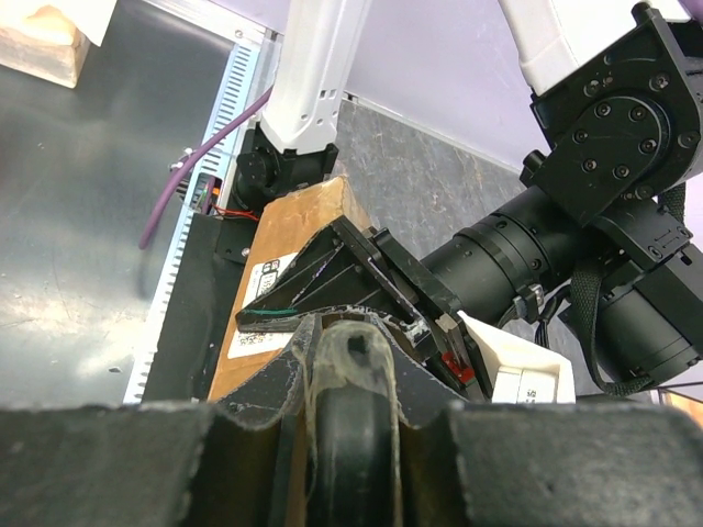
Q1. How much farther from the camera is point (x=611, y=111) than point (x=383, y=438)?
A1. It's 4.5 inches deeper.

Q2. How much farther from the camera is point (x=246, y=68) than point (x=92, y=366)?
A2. It's 8.9 inches deeper.

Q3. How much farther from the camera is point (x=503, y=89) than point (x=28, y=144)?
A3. It's 11.5 inches deeper.

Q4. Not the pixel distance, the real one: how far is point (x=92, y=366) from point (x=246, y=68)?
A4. Roughly 18.1 inches in a straight line.

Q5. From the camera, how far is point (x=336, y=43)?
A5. Around 13.1 inches.

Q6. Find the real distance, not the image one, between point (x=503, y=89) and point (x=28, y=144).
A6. It's about 27.9 inches.

